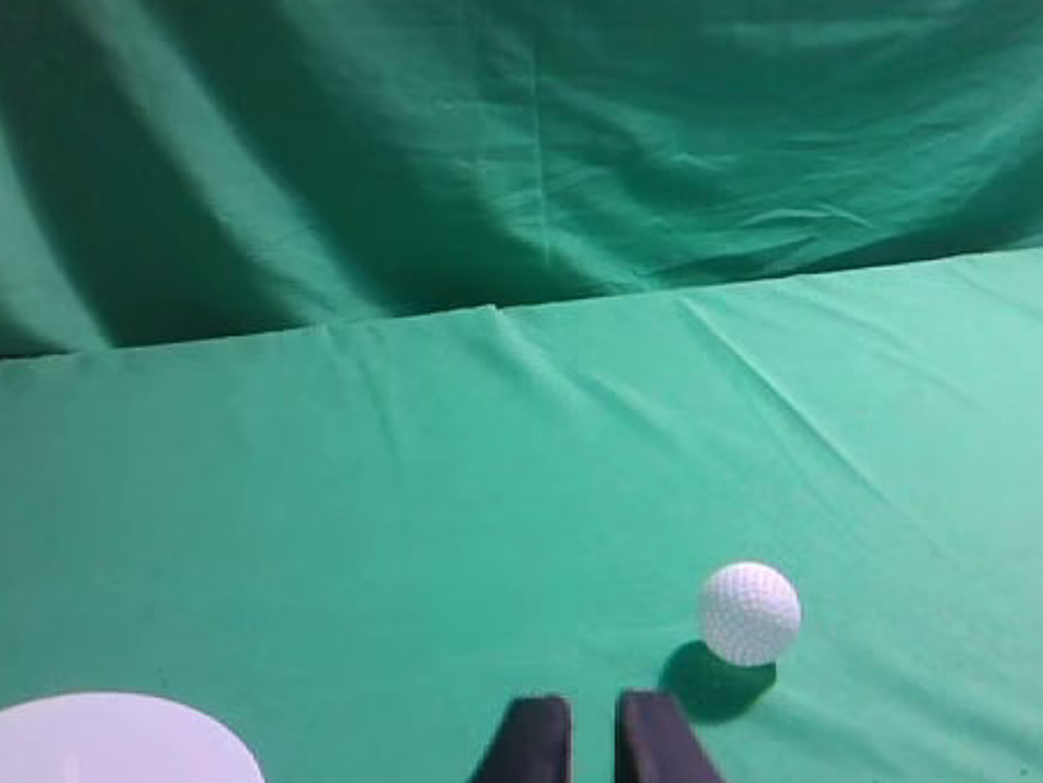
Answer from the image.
Operator: how wide is the ball, more than 0.078 metres?
Robot: nope
